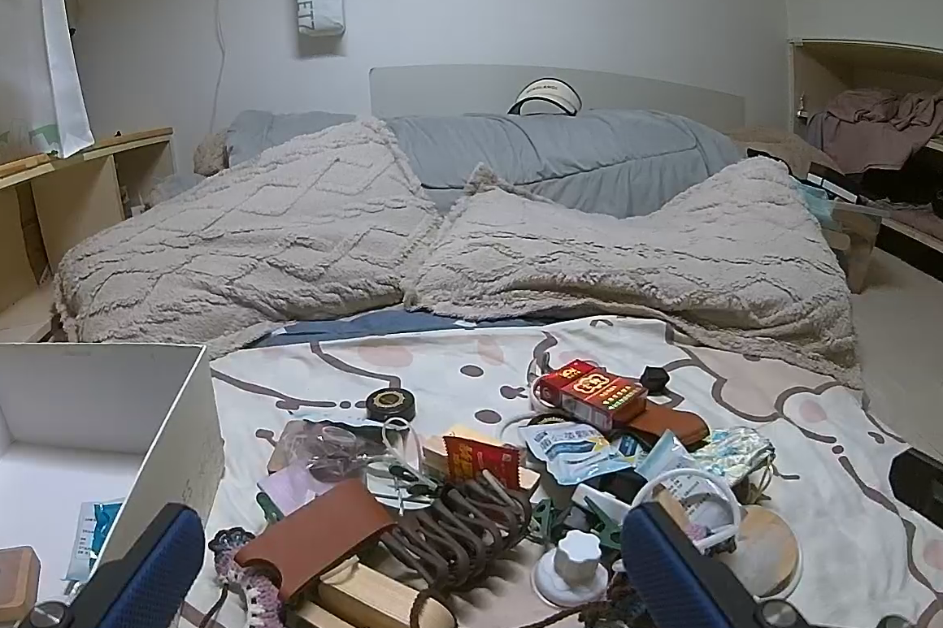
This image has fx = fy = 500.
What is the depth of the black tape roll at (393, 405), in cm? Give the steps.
Actual span ≈ 4.9 cm
Opposite edges: (364, 405), (415, 403)
Span in the image = sqrt((415 - 364)^2 + (405 - 403)^2) = 51 px
Depth = focal length * actual span / span in the image = 500 * 4.9 / 51 = 48.0 cm
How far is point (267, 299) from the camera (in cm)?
66.2
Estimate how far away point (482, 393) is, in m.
0.511
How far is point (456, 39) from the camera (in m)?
1.085
